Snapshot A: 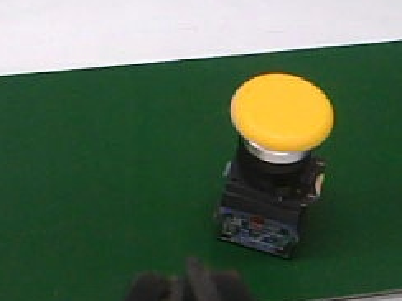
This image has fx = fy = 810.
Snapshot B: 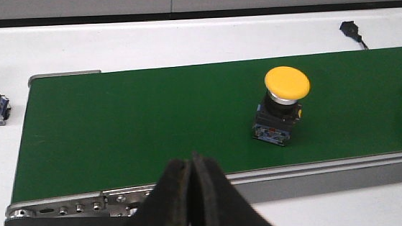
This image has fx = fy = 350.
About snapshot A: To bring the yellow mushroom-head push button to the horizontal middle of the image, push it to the left.
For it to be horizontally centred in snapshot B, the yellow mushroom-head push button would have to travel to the left.
